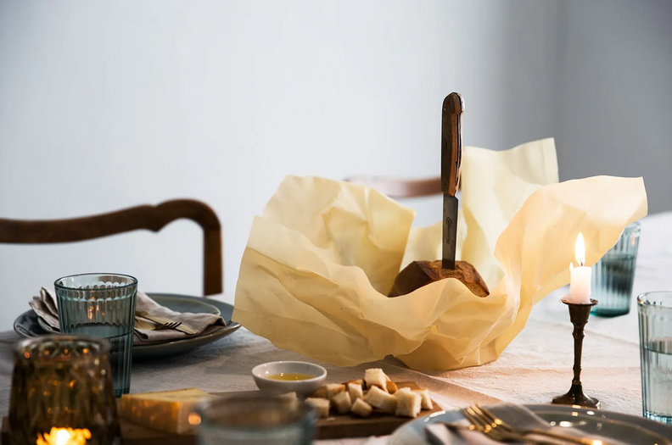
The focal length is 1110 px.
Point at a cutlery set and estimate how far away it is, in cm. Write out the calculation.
Pixel: (510, 432)
Edges: (444, 424), (608, 444)
Size in the image = √((608 − 444)² + (444 − 424)²) = 165 px
Actual size ≈ 14.4 cm
Depth = focal length × actual size ÷ size in the image = 1110 × 14.4 ÷ 165 = 96.9 cm
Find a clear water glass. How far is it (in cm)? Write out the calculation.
Pixel: (656, 354)
Edges: (656, 292), (658, 420)
Size in the image = √((658 − 656)² + (420 − 292)²) = 128 px
Actual size ≈ 12.5 cm
Depth = focal length × actual size ÷ size in the image = 1110 × 12.5 ÷ 128 = 108.4 cm
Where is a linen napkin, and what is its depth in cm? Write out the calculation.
Pixel: (141, 304)
Edges: (30, 306), (226, 325)
Size in the image = √((226 − 30)² + (325 − 306)²) = 197 px
Actual size ≈ 23.0 cm
Depth = focal length × actual size ÷ size in the image = 1110 × 23.0 ÷ 197 = 129.6 cm
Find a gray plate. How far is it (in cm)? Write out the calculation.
Pixel: (156, 349)
Edges: (15, 329), (238, 324)
Size in the image = √((238 − 15)² + (329 − 324)²) = 223 px
Actual size ≈ 26.3 cm
Depth = focal length × actual size ÷ size in the image = 1110 × 26.3 ÷ 223 = 130.9 cm
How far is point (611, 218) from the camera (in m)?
1.255
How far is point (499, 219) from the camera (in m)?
1.402
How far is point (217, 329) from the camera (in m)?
1.302
